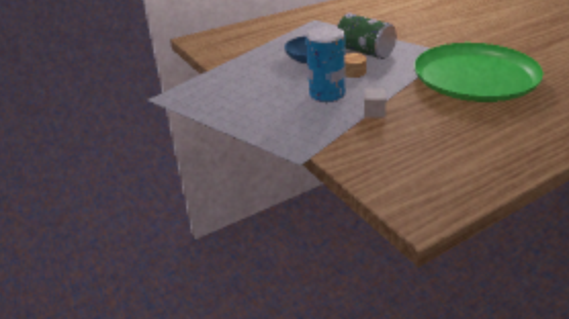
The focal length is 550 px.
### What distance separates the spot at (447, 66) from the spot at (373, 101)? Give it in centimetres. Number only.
24.2

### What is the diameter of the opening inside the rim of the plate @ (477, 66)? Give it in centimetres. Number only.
23.2

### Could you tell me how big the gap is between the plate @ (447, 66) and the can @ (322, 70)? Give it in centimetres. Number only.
13.6

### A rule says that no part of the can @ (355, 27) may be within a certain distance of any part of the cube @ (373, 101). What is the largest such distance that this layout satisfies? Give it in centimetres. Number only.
18.0

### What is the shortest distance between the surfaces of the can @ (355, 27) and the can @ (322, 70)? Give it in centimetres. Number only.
12.8

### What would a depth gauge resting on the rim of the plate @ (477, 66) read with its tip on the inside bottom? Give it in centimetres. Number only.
2.0

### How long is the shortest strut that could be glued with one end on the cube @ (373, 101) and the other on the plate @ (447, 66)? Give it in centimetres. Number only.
8.9

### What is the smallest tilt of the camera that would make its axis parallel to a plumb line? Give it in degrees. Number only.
56

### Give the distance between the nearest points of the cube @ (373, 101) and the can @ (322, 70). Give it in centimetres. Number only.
5.0

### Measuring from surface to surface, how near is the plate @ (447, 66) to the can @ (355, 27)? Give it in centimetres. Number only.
7.3

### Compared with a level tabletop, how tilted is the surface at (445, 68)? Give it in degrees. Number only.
1

